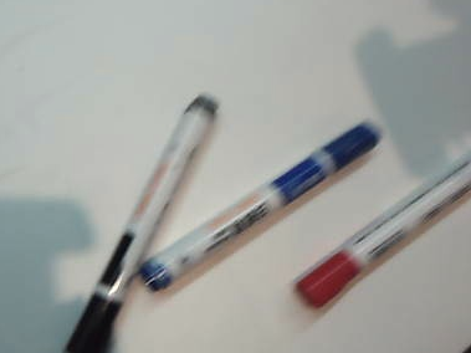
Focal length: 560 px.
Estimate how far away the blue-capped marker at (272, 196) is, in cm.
29.2
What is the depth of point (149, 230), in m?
0.275
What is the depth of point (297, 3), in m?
0.317
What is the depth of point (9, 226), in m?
0.277
